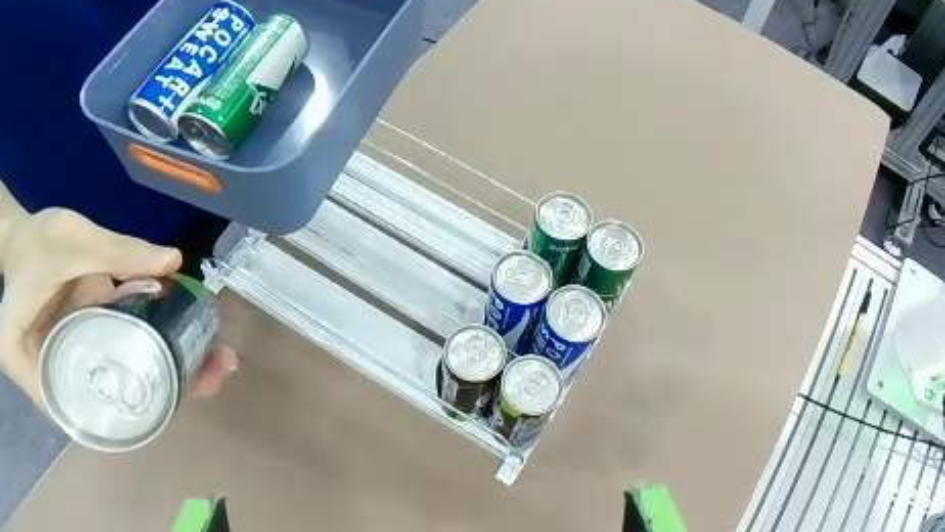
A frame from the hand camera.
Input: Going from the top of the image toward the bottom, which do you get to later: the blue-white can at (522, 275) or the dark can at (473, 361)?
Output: The dark can
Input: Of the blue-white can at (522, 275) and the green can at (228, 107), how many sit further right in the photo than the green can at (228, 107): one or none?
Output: One
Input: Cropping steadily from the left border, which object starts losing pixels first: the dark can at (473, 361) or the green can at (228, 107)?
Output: The green can
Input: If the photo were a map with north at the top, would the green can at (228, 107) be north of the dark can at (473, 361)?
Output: Yes
